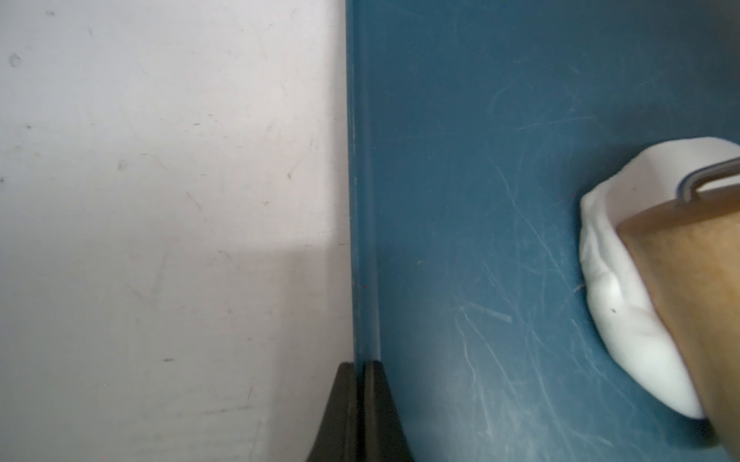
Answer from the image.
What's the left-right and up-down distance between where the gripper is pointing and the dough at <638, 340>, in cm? 9.5 cm to the right, then 1.4 cm up.
